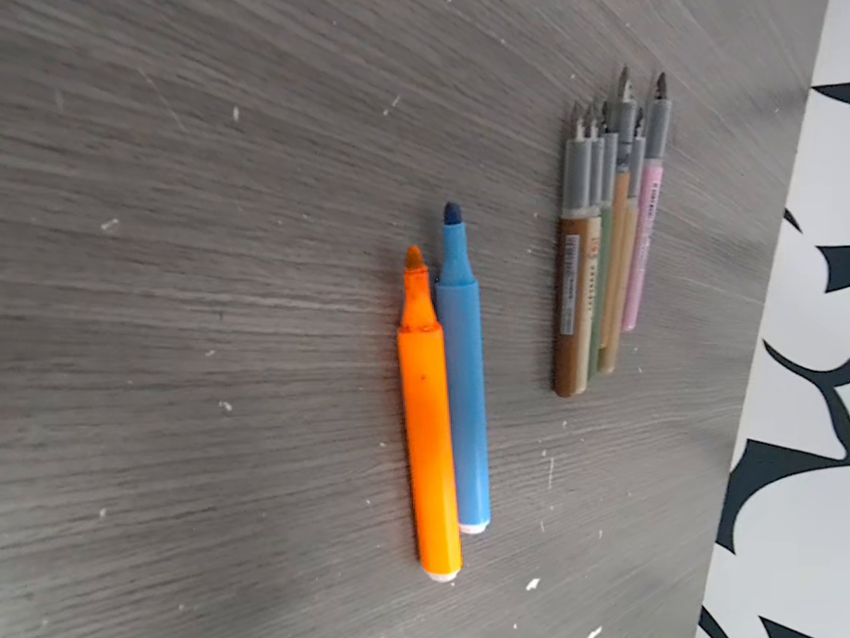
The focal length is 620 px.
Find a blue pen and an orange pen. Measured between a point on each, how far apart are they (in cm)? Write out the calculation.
Blue pen: pixel (458, 292), depth ≈ 21.6 cm
Orange pen: pixel (421, 335), depth ≈ 20.6 cm
Offset across the image ≈ 2.0 cm
Depth offset = 21.6 − 20.6 = 1.0 cm
Straight-line distance = √(offset across the image² + depth offset²) = √(2.0² + 1.0²) = 2.2 cm
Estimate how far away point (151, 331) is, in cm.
15.1
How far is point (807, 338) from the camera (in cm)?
60.6
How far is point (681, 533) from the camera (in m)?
0.51
